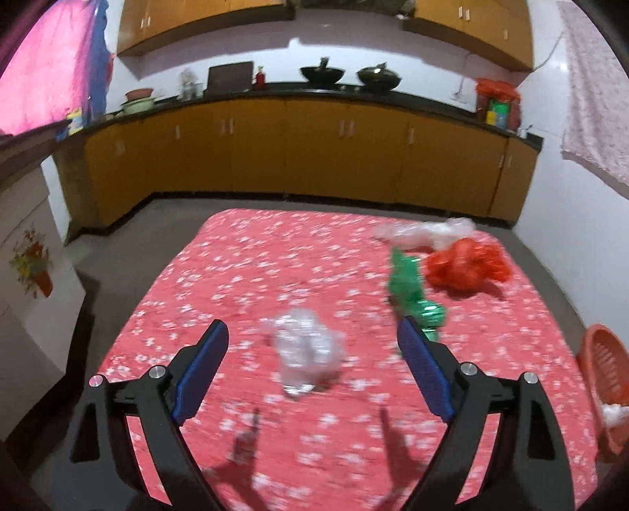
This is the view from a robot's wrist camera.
Q1. what is distance between the surface at <188, 142> and the surface at <166, 331>
No need to be exact.
A1. 5 feet

Q2. Report the depth value at the surface at <387, 200>. No need to be exact.
A2. 5 feet

Q3. In this picture, how far from the camera is the surface at <479, 90>? No need to be exact.
A3. 4 feet

Q4. Please compute the straight-line distance between the surface at <479, 90> and the surface at <123, 135>. No need to be exact.
A4. 9 feet

Q5. In terms of depth, which comes first from the camera: the surface at <173, 146> or the surface at <166, 331>?
A5. The surface at <166, 331>

Q6. Find the depth of the surface at <235, 125>. No need to be exact.
A6. 4 feet

